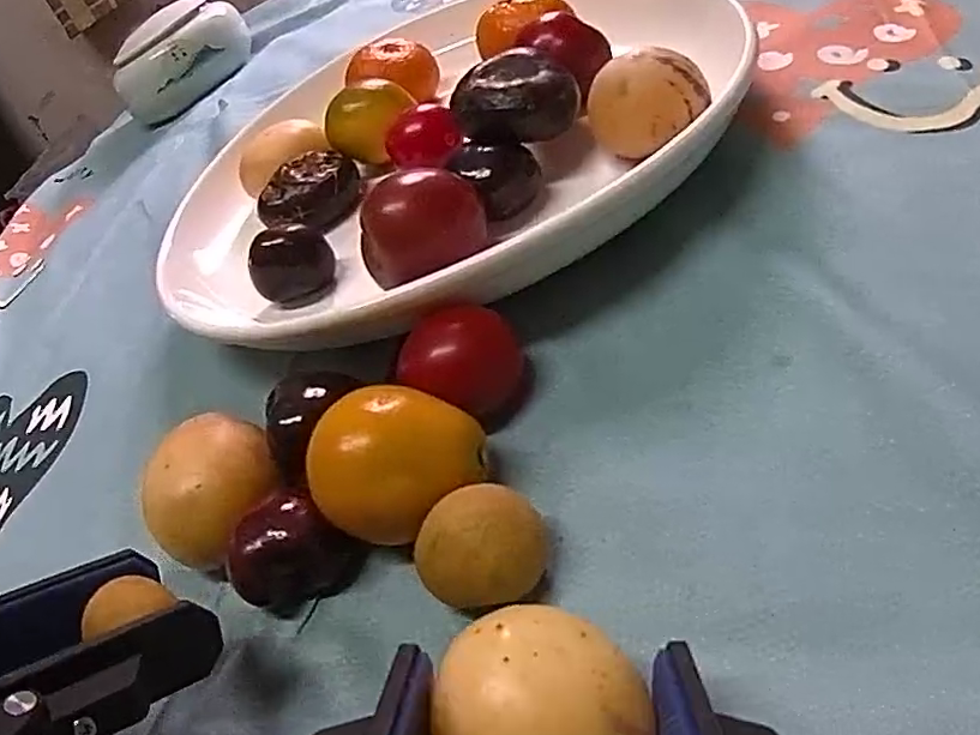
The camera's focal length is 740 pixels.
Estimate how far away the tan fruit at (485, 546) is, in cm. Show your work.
True span ≈ 2.8 cm
Edges: (415, 546), (547, 546)
Span in pixels = 547 - 415 = 132 px
Distance = focal length · true span / span in pixels = 740 · 2.8 / 132 = 15.7 cm
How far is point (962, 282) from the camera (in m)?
0.167
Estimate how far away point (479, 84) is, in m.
0.227
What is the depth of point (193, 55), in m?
0.506
